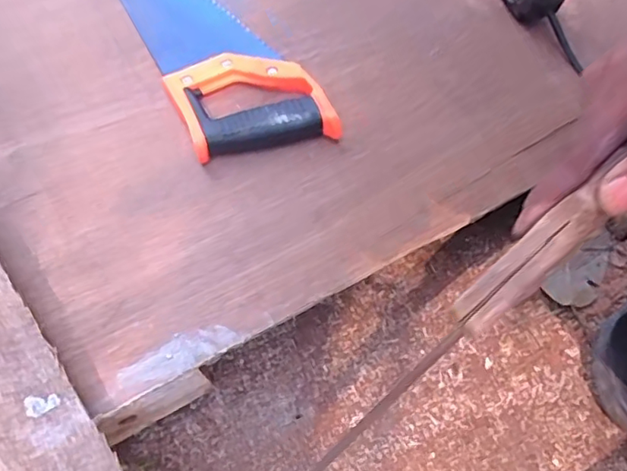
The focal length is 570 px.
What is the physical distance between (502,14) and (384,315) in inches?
12.67

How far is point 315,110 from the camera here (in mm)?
478

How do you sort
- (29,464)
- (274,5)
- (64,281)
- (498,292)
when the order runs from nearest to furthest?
(498,292) → (29,464) → (64,281) → (274,5)

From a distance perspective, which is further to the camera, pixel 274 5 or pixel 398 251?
pixel 274 5

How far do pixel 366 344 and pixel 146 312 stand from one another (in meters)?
0.182

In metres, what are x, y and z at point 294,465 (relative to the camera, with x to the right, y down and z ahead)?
(-0.014, 0.178, 0.430)

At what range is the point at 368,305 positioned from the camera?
49.7 centimetres

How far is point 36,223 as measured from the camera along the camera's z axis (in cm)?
46.1

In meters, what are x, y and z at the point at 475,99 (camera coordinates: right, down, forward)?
(0.148, -0.123, 0.514)

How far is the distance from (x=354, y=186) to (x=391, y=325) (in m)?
0.124

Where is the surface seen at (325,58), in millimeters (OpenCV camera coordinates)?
(12, -164, 537)

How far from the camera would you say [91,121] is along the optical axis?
0.511 meters

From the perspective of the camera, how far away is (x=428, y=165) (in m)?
0.480

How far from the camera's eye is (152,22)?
0.568 m

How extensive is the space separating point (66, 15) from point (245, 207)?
291 millimetres

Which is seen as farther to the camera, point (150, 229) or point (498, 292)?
point (150, 229)

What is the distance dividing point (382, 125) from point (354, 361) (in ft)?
0.677

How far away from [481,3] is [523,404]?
39.0 cm

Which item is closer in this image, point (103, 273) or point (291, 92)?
point (103, 273)

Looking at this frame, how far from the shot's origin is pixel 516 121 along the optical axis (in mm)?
499

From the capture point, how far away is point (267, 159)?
483 mm

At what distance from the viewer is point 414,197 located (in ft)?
1.529

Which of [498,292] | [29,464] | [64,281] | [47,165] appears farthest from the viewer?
[47,165]
